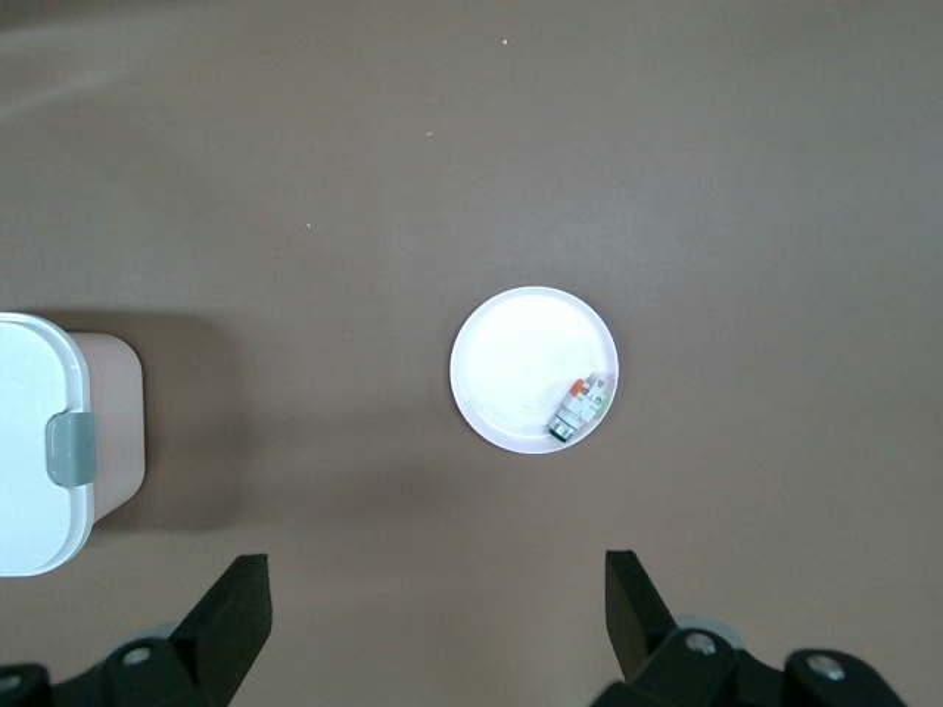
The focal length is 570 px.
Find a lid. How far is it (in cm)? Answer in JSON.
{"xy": [47, 423], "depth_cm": 49.7}
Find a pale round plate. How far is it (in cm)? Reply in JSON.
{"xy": [535, 339], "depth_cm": 63.7}
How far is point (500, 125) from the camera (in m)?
0.624
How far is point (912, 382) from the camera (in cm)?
63.6
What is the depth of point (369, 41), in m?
0.619
